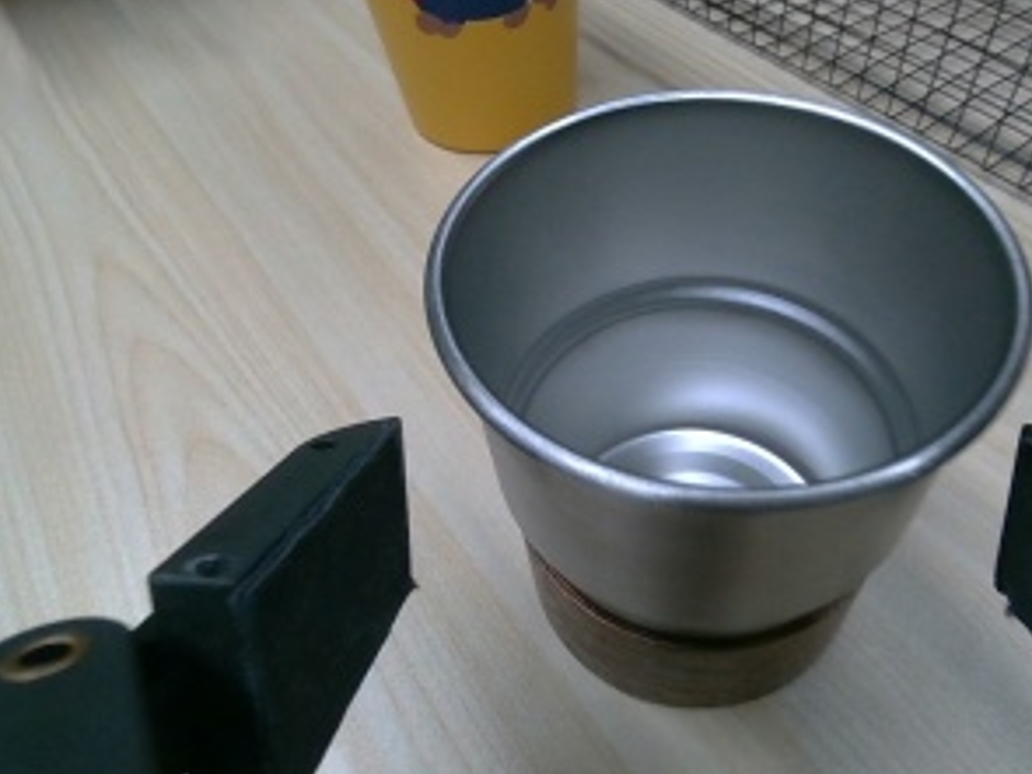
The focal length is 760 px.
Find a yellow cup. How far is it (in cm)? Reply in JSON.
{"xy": [477, 36], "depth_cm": 22.2}
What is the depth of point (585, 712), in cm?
14.6
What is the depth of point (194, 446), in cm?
18.6
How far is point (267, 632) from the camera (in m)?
0.065
